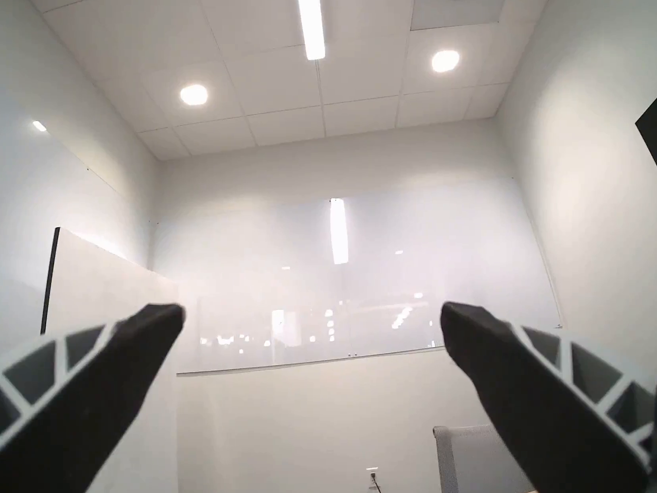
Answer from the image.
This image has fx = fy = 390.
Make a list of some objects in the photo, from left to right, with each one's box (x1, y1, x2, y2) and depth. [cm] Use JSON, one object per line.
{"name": "wall-mounted whiteboard", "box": [154, 178, 559, 372], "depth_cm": 291.2}
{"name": "round recessed light", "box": [180, 84, 208, 106], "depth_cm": 276.0}
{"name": "linear ceiling light", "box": [330, 198, 349, 264], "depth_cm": 301.7}
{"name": "round recessed light", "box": [431, 50, 460, 73], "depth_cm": 270.2}

